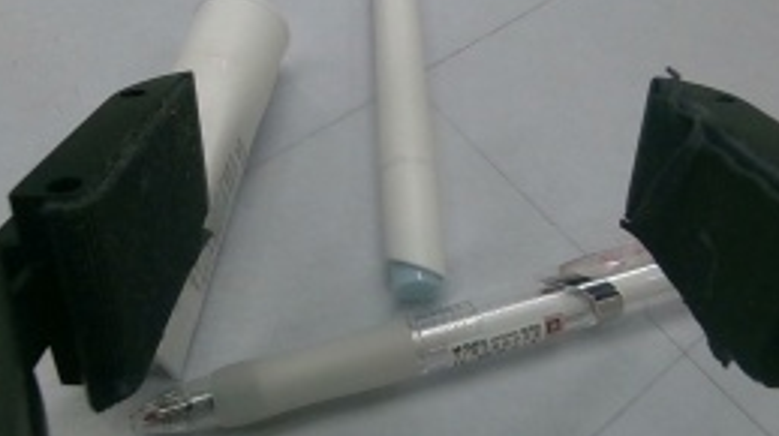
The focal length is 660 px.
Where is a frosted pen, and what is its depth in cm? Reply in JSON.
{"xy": [410, 166], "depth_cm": 14.6}
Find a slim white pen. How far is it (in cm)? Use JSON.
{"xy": [443, 338], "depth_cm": 12.7}
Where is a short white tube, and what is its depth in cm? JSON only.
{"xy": [236, 40], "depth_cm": 15.1}
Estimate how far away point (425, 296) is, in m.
0.14
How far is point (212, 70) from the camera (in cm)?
14.6
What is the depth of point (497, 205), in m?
0.15
